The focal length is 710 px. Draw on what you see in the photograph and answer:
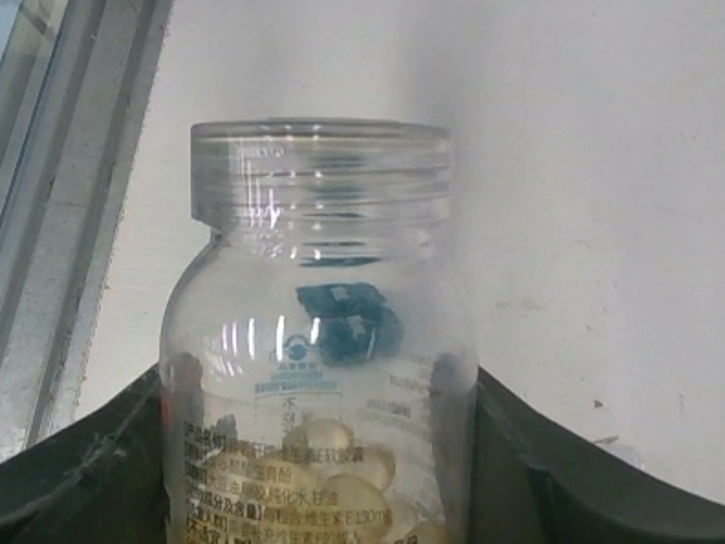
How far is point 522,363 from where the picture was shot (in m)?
0.324

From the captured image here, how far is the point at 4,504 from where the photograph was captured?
2.80 inches

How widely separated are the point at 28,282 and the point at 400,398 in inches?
11.61

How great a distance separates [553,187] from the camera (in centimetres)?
35.9

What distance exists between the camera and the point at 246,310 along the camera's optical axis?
0.315ft

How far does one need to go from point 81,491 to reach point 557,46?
374mm

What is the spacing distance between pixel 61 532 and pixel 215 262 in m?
0.042

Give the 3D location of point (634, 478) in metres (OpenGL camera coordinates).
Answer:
(0.033, -0.025, -0.086)

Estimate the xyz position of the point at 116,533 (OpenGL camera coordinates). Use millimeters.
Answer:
(-32, -34, -89)

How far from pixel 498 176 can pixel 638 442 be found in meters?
0.141

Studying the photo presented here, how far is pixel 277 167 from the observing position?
0.304 feet

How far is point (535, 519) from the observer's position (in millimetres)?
85

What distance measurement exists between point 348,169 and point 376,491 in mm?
44

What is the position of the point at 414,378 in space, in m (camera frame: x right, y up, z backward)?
(0.007, -0.015, -0.099)

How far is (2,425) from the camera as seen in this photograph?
312mm

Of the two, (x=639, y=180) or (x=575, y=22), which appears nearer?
(x=639, y=180)

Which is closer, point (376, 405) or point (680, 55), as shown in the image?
point (376, 405)

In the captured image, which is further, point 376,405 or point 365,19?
point 365,19

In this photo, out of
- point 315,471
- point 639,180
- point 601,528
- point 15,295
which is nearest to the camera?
point 601,528

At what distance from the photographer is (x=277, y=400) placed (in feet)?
0.308

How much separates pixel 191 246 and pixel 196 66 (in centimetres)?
10.8

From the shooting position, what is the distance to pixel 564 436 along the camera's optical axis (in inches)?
3.97

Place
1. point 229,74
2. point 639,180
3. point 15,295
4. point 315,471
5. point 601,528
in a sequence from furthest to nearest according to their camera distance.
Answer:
point 229,74 → point 639,180 → point 15,295 → point 315,471 → point 601,528
